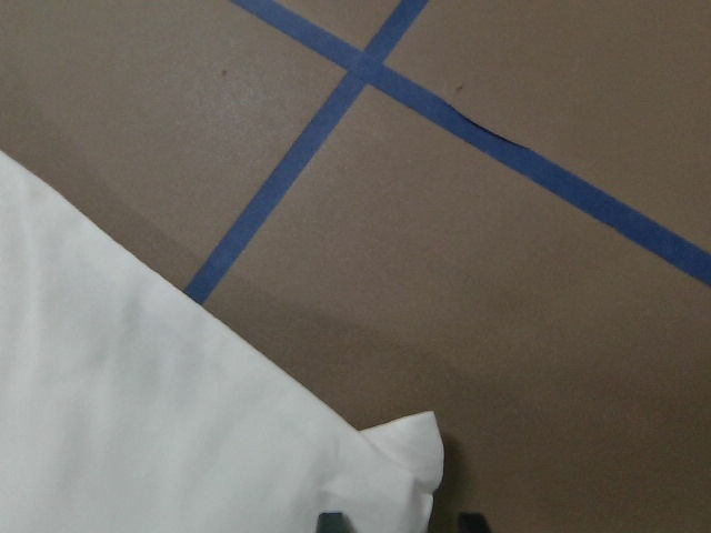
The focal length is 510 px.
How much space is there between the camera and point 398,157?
0.198 meters

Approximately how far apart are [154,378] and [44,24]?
7.16 inches

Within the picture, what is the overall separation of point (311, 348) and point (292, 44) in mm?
127

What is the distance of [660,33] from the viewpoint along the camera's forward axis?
0.189 m

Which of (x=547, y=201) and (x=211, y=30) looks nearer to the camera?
(x=547, y=201)

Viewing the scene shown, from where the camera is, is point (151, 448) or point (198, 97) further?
point (198, 97)

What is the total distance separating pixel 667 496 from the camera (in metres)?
0.159

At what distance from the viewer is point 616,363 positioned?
0.556ft

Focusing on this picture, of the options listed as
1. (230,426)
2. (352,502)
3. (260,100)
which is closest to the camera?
(352,502)

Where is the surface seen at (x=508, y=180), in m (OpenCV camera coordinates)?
(0.056, -0.031, 0.189)

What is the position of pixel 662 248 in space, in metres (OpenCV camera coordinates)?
(0.104, -0.006, 0.174)

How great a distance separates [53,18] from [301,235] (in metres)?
0.170

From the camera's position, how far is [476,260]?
18.5 centimetres

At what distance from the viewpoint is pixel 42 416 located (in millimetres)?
196

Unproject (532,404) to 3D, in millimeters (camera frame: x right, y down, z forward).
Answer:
(59, 47, 172)

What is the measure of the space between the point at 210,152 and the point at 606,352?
6.62 inches

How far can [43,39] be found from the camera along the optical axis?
243mm

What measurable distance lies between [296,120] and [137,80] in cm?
7.9

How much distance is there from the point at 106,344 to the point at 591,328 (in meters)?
0.177

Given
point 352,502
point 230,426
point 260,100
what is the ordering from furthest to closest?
point 260,100, point 230,426, point 352,502

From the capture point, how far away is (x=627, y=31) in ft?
0.629

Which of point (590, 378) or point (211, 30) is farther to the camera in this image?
point (211, 30)

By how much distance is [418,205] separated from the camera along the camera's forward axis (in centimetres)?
19.3
